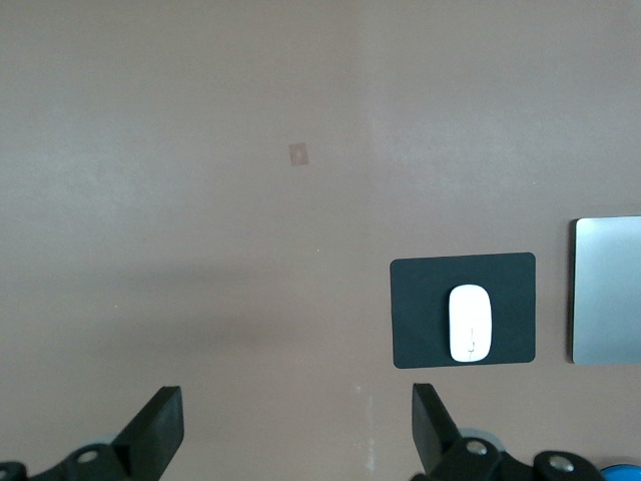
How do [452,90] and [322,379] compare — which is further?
[322,379]

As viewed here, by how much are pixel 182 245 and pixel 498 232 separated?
1.467 ft

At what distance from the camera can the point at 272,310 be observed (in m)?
0.562

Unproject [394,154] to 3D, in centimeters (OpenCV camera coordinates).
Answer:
(9.7, -12.4, 53.4)

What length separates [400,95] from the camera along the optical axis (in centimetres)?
52.5

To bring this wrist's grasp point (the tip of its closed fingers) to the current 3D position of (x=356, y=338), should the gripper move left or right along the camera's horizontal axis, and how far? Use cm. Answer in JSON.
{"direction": "right", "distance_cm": 5.7}

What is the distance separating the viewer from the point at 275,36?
20.47 inches

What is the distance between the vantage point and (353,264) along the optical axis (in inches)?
21.73

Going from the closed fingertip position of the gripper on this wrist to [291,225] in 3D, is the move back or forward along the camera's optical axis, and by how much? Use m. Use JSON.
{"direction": "forward", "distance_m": 0.384}

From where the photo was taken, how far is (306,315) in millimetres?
562

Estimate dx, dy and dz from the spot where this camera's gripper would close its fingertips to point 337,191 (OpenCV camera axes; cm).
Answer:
(2.9, -13.6, 37.7)

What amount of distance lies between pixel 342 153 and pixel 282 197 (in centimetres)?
10.2

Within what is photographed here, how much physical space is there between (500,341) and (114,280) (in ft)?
1.864

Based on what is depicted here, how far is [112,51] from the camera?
0.527 metres

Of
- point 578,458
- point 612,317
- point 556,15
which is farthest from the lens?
point 612,317

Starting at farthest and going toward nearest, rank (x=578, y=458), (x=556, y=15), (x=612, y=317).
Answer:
(x=612, y=317)
(x=556, y=15)
(x=578, y=458)

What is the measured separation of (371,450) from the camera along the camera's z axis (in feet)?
1.914

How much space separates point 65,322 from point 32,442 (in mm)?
202

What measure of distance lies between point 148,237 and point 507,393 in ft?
1.872

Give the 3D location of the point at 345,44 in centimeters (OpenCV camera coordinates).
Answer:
(2.9, -26.9, 51.9)

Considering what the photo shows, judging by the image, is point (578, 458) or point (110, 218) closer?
point (578, 458)

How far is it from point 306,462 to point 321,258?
12.44 inches

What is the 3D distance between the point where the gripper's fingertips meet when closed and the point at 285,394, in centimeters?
44.5

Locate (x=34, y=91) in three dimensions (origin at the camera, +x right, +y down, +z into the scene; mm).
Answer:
(-402, -213, 536)

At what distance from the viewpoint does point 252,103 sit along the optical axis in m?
0.531

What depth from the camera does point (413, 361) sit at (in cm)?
56.6

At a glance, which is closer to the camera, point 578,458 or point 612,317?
point 578,458
